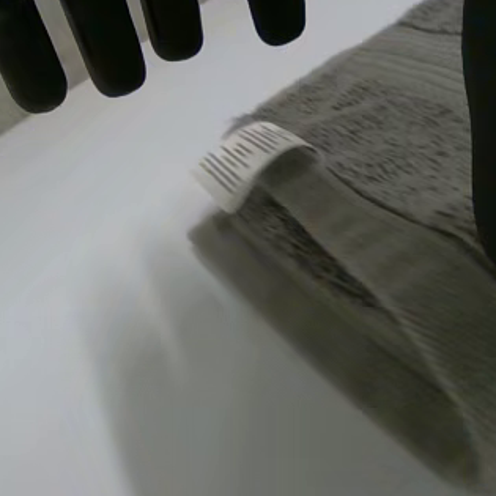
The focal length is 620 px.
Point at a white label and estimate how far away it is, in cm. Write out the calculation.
Location: (249, 158)
Opposite edges: (208, 192), (280, 127)
Size in pixels = sqrt((280 - 208)^2 + (192 - 127)^2) = 97 px
Physical size: about 3.7 cm
Depth = focal length * physical size / size in pixels = 620 * 3.7 / 97 = 23.6 cm
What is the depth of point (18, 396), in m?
0.223
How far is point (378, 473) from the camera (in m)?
0.133
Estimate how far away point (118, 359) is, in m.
0.211
